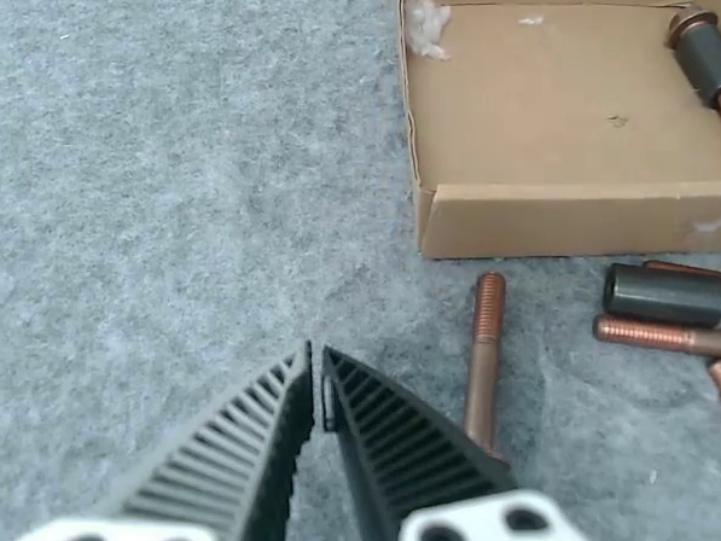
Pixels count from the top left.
Depth to the point at column 19, row 400, please. Measure in m. Roughly is fine.
Somewhere near 0.17 m.

Looking at this photo, is the point at column 354, row 388 or the point at column 262, row 191 farther from where the picture was taken?
That's the point at column 262, row 191.

Tell me: the point at column 273, row 257 or the point at column 496, row 202, which is nearer the camera?
The point at column 496, row 202 is closer.

If you measured straight from the point at column 262, row 191 to the point at column 354, row 388 with a ruler, what would you get in m? Roughly is fine.
Roughly 0.11 m in a straight line.

depth from camera for the point at column 271, row 315
Measure in m. Roughly is fine.
The camera is 0.19 m from the point at column 271, row 315.

I need the actual distance from the point at column 271, row 315 to the point at column 496, row 202, not the on-screen one. Measure in m. Roughly is fine.
I'd say 0.08 m.

Does the gap between the lens and the point at column 649, row 360 exceed 0.08 m? Yes or no?
yes

